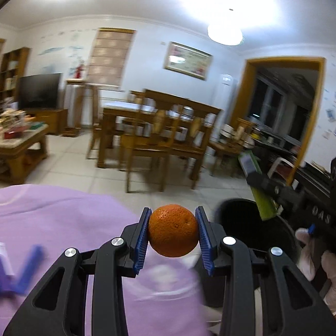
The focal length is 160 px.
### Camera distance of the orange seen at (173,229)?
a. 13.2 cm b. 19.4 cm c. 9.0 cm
c. 9.0 cm

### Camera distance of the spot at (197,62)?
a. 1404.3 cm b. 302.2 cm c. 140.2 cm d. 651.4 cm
b. 302.2 cm

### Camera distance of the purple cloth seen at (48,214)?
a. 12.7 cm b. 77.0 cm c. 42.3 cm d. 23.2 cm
d. 23.2 cm

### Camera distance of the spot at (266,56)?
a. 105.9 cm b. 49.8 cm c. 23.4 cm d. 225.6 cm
d. 225.6 cm

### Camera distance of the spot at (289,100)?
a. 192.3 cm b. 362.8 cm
b. 362.8 cm

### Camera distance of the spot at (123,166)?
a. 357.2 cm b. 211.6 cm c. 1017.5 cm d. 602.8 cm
b. 211.6 cm

